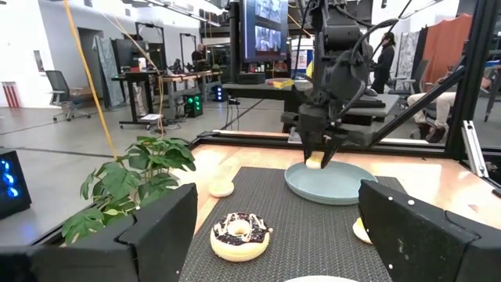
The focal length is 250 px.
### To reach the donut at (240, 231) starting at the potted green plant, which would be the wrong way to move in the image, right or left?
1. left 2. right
1.

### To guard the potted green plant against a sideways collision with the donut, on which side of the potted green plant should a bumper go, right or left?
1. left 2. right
2.

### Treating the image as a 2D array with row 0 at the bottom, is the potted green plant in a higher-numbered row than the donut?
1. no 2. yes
2.

